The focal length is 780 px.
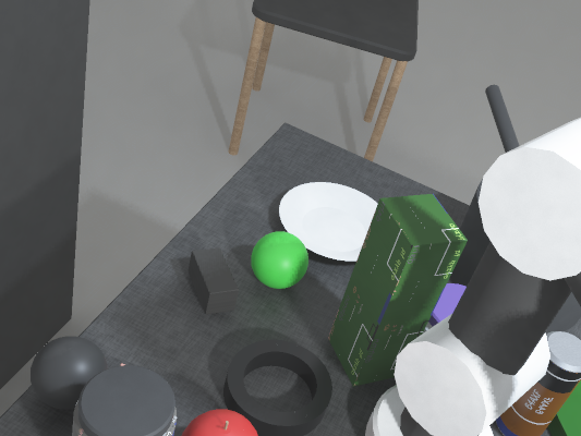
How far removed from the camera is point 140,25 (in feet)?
8.946

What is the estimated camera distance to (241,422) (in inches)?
27.53

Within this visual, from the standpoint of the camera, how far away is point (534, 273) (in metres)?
0.557

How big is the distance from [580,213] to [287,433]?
0.383 m

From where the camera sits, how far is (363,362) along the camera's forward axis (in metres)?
0.810

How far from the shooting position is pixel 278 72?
2.700 meters

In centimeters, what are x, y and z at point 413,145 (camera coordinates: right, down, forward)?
(40.4, -23.8, 254.1)

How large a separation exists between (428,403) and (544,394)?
0.156m

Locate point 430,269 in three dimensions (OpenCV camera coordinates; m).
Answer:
(0.134, 0.050, 0.740)

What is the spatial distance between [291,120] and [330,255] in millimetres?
1568

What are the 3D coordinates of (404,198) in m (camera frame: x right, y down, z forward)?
(0.112, -0.019, 0.758)

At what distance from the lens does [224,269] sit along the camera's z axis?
882mm

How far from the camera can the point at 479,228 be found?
94.0 cm

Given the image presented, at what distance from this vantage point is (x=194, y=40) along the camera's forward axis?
8.967 ft

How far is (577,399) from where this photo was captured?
886mm
